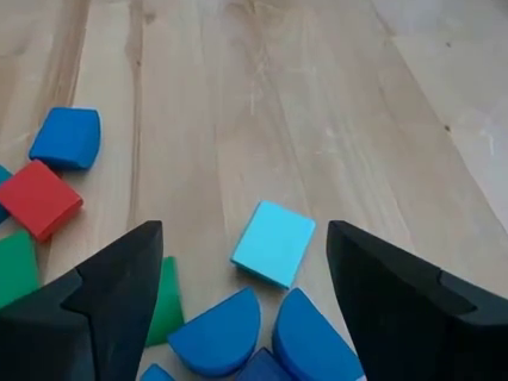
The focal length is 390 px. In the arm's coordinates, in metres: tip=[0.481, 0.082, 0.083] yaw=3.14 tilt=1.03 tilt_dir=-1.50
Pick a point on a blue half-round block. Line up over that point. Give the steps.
Blue half-round block: pixel (212, 343)
Going straight down, the gripper lands at: (251, 304)
Error right in the picture ≈ -0.016 m
Error up in the picture ≈ -0.014 m
Picture right, in the arm's axes = (cos(yaw), sin(yaw)) = (cos(3.14), sin(3.14)) = (-1.000, 0.002)
Picture up, in the arm's axes = (-sin(yaw), cos(yaw)) = (-0.002, -1.000)
Move = error right × picture right + error up × picture up = -0.016 × (-1.000, 0.002) + (-0.014) × (-0.002, -1.000) = (0.016, 0.014) m
Target = tip + move = (0.481, 0.082) + (0.016, 0.014) = (0.497, 0.096) m
Distance to move = √(0.016² + 0.014²) = 0.021 m
Lined up before moving (within 0.02 m)? 0.021 ≥ 0.02, so no
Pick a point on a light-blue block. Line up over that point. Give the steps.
Light-blue block: pixel (268, 254)
Going straight down, the gripper lands at: (251, 304)
Error right in the picture ≈ 0.010 m
Error up in the picture ≈ 0.027 m
Picture right, in the arm's axes = (cos(yaw), sin(yaw)) = (cos(3.14), sin(3.14)) = (-1.000, 0.002)
Picture up, in the arm's axes = (-sin(yaw), cos(yaw)) = (-0.002, -1.000)
Move = error right × picture right + error up × picture up = 0.010 × (-1.000, 0.002) + 0.027 × (-0.002, -1.000) = (-0.010, -0.027) m
Target = tip + move = (0.481, 0.082) + (-0.010, -0.027) = (0.471, 0.055) m
Distance to move = √((-0.010)² + (-0.027)²) = 0.029 m
Lined up before moving (within 0.02 m)? 0.029 ≥ 0.02, so no
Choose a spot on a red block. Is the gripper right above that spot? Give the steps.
Red block: pixel (37, 198)
Going straight down, the gripper lands at: (251, 304)
Error right in the picture ≈ -0.106 m
Error up in the picture ≈ 0.059 m
Picture right, in the arm's axes = (cos(yaw), sin(yaw)) = (cos(3.14), sin(3.14)) = (-1.000, 0.002)
Picture up, in the arm's axes = (-sin(yaw), cos(yaw)) = (-0.002, -1.000)
Move = error right × picture right + error up × picture up = -0.106 × (-1.000, 0.002) + 0.059 × (-0.002, -1.000) = (0.106, -0.059) m
Target = tip + move = (0.481, 0.082) + (0.106, -0.059) = (0.587, 0.023) m
Distance to move = √(0.106² + (-0.059)²) = 0.121 m
Lined up (within 0.02 m)? 0.121 ≥ 0.02, so no
